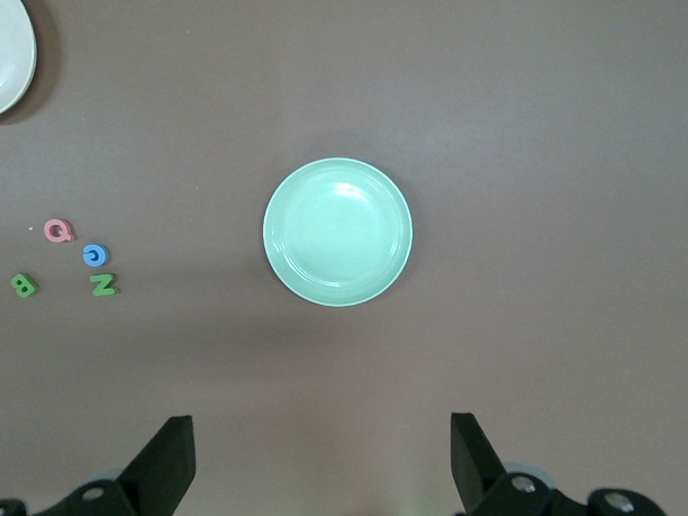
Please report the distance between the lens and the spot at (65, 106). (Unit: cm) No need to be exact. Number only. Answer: 58
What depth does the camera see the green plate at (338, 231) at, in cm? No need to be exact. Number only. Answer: 60
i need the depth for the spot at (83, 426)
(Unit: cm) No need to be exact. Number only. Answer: 66
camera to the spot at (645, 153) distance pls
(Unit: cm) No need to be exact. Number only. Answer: 58
